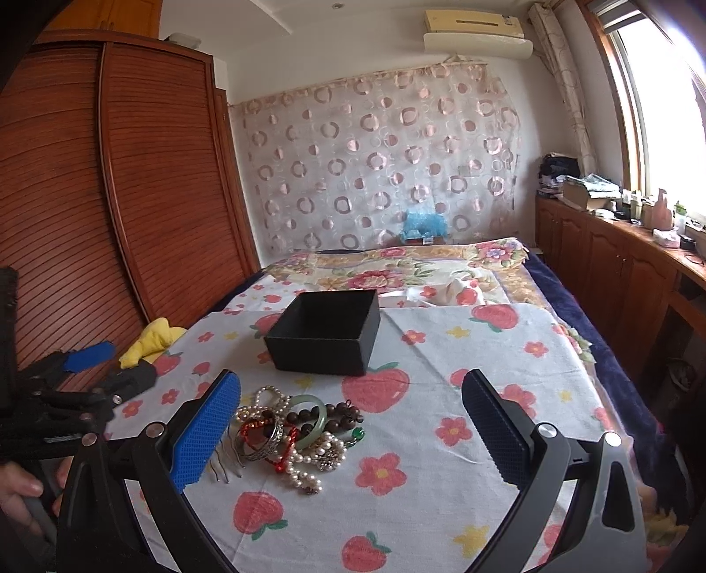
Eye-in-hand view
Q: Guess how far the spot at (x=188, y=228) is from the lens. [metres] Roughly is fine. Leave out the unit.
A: 1.02
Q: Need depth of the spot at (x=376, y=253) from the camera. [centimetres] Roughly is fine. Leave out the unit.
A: 152
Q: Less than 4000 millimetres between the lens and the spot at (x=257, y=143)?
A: yes
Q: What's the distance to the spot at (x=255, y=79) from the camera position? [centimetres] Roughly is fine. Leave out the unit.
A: 171
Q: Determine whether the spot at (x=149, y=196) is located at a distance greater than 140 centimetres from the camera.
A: no
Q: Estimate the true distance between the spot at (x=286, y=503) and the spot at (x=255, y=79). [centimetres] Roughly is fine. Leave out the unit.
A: 272
